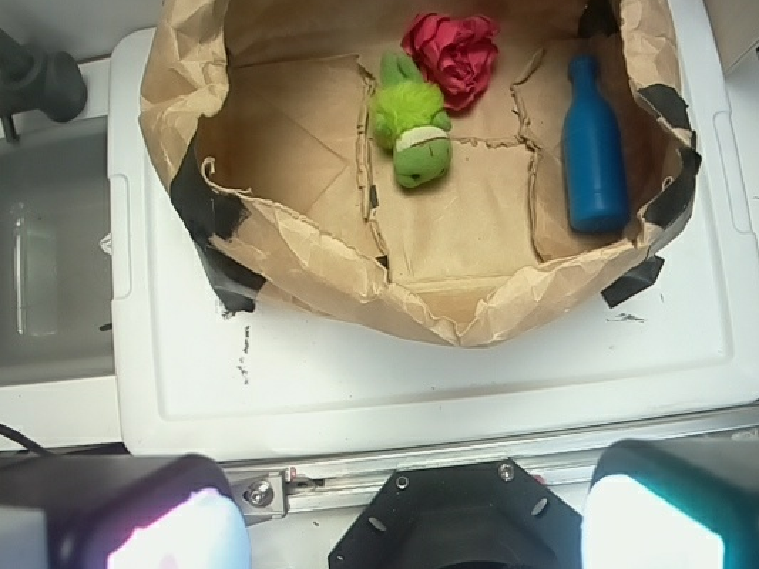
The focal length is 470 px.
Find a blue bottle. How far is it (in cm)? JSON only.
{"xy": [594, 158], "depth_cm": 26.6}
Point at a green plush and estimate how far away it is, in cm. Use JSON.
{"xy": [410, 120], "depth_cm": 27.1}
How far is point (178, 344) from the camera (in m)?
0.295
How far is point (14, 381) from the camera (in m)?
0.313
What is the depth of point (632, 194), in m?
0.273
